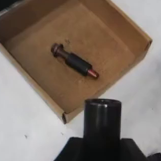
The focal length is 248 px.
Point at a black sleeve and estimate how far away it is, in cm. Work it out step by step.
Position in the image: (102, 130)
Edge pixels: (82, 137), (119, 138)
Span in the image = sqrt((119 - 82)^2 + (138 - 137)^2) = 37 px
True span ≈ 1.7 cm
Distance from the camera = focal length * true span / span in the image = 248 * 1.7 / 37 = 11.4 cm
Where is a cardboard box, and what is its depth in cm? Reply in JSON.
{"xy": [113, 16], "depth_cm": 35.0}
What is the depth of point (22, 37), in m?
0.36
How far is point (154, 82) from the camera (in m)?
0.34
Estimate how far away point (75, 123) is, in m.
0.32
